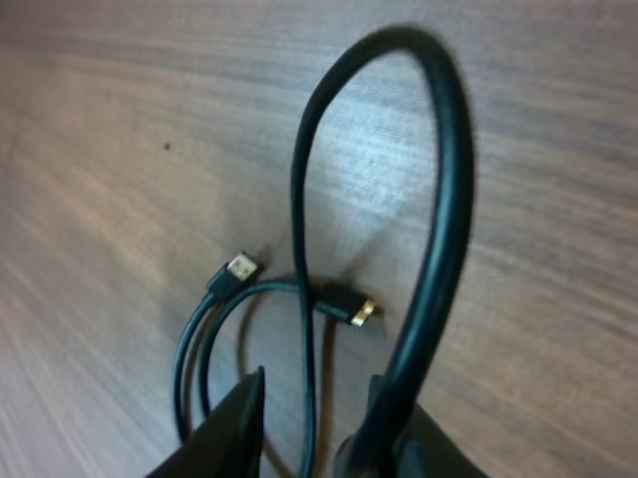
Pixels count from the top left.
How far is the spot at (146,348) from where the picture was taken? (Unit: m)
0.277 metres
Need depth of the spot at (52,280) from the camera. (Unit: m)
0.355 metres
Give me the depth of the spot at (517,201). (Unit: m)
0.162 metres
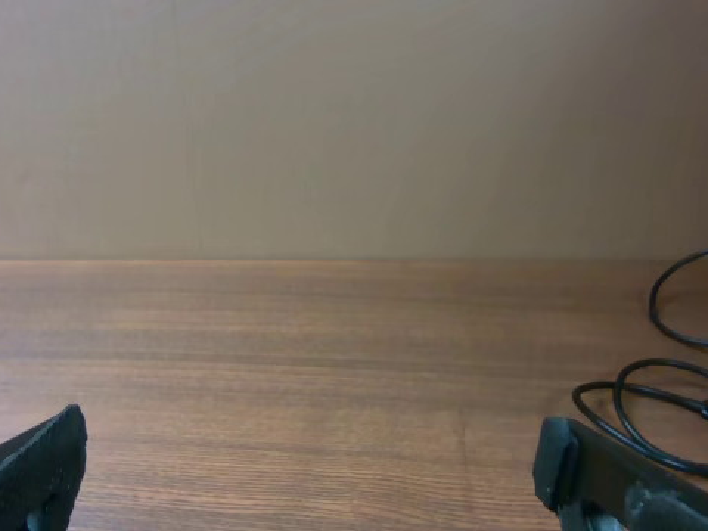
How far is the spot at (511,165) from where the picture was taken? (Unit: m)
0.587 metres
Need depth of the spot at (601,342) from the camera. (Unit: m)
0.461 metres
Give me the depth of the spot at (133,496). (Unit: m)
0.299 metres
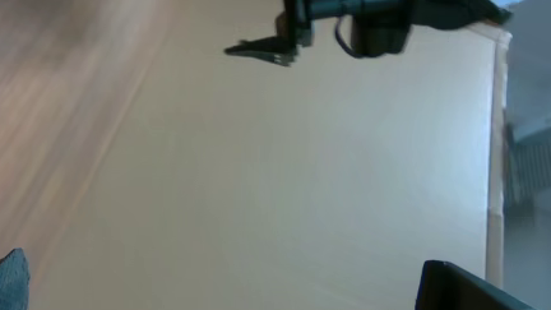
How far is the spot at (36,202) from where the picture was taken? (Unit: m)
0.465 metres
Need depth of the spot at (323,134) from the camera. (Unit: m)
0.852 metres
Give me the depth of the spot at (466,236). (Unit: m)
0.855 metres
